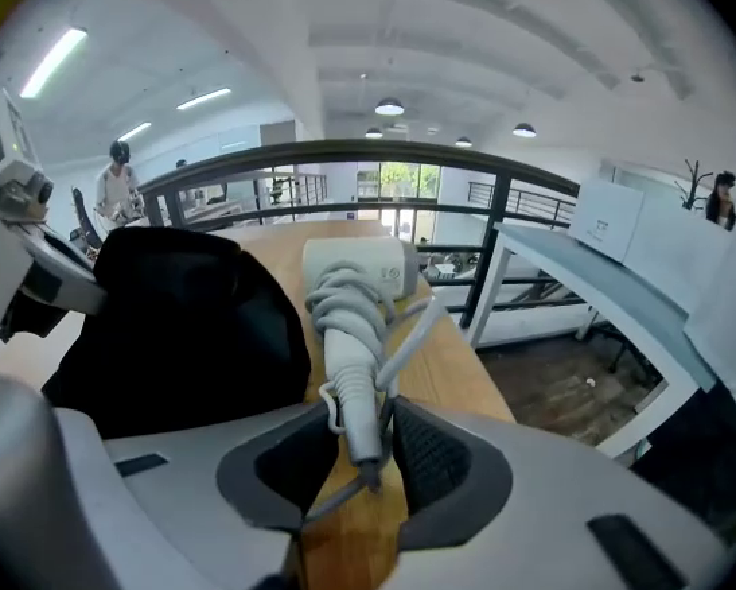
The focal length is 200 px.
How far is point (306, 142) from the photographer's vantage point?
0.597 m

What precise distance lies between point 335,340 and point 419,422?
61 millimetres

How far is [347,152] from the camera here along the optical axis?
0.620 meters

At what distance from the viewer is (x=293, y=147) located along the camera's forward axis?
59.4cm

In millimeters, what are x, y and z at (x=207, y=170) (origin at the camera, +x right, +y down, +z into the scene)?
(-589, -465, 570)

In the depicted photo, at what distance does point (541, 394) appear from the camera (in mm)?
837

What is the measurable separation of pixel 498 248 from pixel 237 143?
5697mm

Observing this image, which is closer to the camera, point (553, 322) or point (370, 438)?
point (370, 438)

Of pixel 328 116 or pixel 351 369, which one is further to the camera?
pixel 328 116

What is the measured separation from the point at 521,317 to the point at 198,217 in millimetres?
2180

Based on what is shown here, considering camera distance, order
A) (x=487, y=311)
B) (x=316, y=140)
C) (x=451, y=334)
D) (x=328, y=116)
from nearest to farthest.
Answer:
(x=451, y=334) → (x=316, y=140) → (x=487, y=311) → (x=328, y=116)

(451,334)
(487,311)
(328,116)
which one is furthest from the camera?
(328,116)

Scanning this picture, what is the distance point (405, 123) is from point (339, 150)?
21.049ft

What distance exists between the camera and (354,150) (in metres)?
0.616

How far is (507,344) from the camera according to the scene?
3.447 feet

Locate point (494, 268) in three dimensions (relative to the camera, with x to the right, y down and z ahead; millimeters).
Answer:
(515, -109, 753)

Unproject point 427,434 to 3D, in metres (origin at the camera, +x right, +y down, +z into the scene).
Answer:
(0.024, 0.056, 0.071)

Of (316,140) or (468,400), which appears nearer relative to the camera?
(468,400)

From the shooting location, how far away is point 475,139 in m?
5.054

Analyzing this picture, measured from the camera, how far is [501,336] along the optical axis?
3.547 feet

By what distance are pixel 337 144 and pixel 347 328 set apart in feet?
2.398

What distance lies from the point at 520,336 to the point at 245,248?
1421 mm

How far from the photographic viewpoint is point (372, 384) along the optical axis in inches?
3.85
